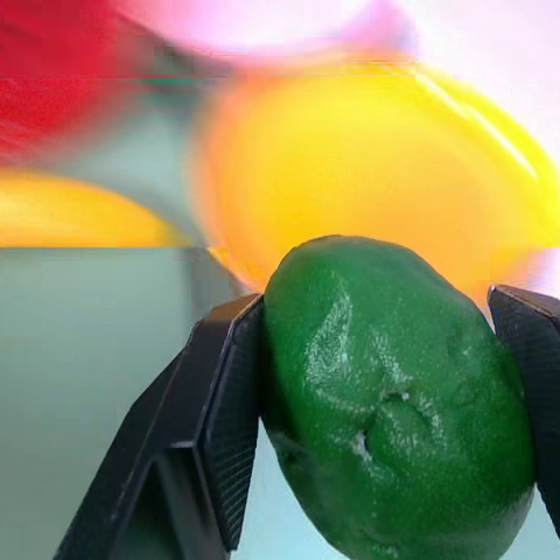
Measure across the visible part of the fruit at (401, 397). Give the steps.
Actual size ≈ 4.4 cm
Endpoints: (267, 401), (523, 395)
Size in pixels = √((523 - 267)² + (401 - 395)²) = 256 px
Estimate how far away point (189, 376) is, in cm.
6.6
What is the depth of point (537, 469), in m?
0.08
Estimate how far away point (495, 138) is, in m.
0.28
